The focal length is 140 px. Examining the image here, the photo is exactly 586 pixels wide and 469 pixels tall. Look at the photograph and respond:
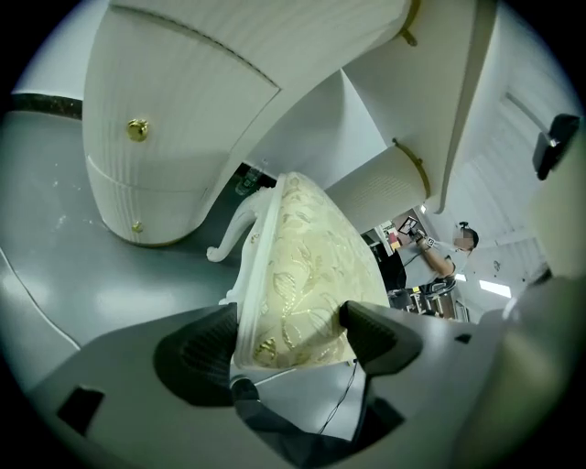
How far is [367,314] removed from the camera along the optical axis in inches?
2.29

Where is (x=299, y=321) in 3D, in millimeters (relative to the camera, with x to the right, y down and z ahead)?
(3, 50, 70)

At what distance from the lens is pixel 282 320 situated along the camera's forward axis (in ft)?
0.223

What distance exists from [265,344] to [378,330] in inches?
2.23

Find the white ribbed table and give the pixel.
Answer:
[184, 120]

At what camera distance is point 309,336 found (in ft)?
0.223

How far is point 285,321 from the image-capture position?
0.068 meters

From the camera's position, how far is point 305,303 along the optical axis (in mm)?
77

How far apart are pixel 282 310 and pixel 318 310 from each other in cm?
2.3

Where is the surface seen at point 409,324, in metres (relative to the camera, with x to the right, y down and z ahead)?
(0.049, 0.039, 0.042)

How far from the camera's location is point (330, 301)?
8.5 cm

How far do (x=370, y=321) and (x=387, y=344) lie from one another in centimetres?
1.4

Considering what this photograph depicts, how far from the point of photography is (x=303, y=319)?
0.235 feet

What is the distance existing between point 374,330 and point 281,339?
4.7 cm

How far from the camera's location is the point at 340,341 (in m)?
0.076
